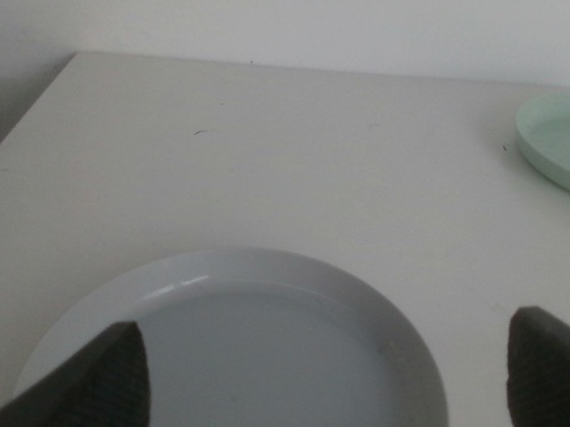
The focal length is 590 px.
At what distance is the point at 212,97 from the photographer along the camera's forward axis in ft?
1.858

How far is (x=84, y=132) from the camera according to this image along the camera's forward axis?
49.1 centimetres

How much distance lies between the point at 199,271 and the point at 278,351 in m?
0.070

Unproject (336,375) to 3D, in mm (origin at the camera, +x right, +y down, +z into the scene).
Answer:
(25, 80, 295)

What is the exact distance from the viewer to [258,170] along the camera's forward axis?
461 mm

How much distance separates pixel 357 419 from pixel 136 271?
13.9 cm

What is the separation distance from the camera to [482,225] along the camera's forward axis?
1.390 ft

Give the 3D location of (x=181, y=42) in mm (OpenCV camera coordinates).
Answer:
(-107, -177, 619)

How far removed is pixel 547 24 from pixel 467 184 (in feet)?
0.808

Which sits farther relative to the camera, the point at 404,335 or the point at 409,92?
the point at 409,92

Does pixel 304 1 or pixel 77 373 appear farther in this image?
pixel 304 1

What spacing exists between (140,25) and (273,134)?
20.7 centimetres

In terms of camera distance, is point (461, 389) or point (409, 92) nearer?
point (461, 389)

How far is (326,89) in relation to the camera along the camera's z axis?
0.605 metres

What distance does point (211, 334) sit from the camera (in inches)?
12.26

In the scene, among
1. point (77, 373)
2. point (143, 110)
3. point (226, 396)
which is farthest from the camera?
point (143, 110)

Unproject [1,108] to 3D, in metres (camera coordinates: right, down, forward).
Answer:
(-0.308, -0.115, 0.665)

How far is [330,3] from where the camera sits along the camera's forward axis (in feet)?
1.949

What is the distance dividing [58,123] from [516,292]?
1.248ft

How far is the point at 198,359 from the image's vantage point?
0.298 metres

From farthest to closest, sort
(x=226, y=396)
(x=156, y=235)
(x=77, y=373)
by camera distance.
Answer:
(x=156, y=235) > (x=226, y=396) > (x=77, y=373)

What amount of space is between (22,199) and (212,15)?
0.290 meters

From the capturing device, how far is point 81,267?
1.172 ft
